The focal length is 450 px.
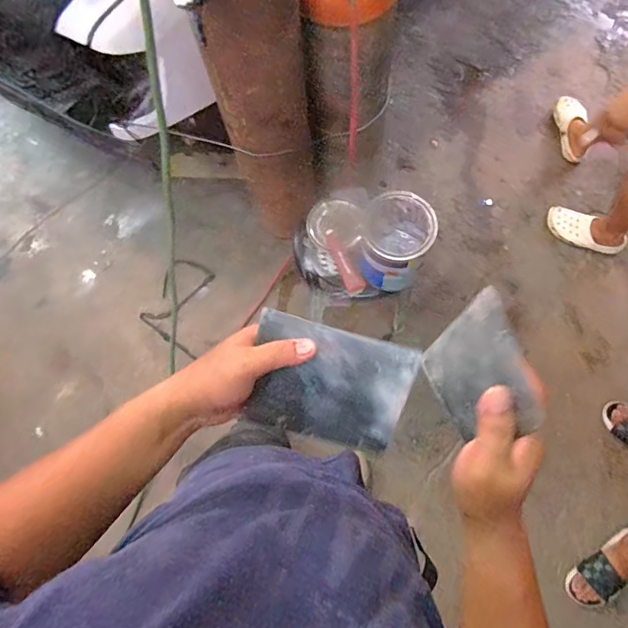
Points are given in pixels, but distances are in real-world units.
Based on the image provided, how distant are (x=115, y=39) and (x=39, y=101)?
0.464 m

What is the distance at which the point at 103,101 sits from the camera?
128.8 cm

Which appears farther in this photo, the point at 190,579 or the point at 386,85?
the point at 386,85

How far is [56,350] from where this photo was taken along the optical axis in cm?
169.1

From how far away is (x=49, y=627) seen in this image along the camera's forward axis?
256 mm

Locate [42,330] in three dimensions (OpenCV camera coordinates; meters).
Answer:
(-0.962, 0.051, 1.705)

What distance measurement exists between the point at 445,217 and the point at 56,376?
154.2cm

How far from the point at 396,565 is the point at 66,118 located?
57.61 inches

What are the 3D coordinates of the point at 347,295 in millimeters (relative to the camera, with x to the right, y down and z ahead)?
(89, -50, 1164)

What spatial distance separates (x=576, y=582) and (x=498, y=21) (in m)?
2.311

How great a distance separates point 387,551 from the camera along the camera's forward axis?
1.359 ft

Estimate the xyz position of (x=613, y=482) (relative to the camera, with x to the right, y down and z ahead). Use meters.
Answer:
(1.004, 0.562, 1.465)

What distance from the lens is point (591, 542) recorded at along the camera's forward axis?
133.2 cm

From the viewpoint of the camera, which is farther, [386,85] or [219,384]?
[386,85]

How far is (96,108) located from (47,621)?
1.374 m

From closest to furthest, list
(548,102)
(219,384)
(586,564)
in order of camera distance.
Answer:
(219,384)
(586,564)
(548,102)

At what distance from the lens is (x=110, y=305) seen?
1657 millimetres

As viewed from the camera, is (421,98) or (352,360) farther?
(421,98)

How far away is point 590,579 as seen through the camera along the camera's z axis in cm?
132.7

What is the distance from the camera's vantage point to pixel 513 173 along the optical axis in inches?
63.78

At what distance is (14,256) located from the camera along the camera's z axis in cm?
170.7

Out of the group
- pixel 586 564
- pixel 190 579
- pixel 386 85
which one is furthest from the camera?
pixel 586 564

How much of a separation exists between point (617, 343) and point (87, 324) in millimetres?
1927
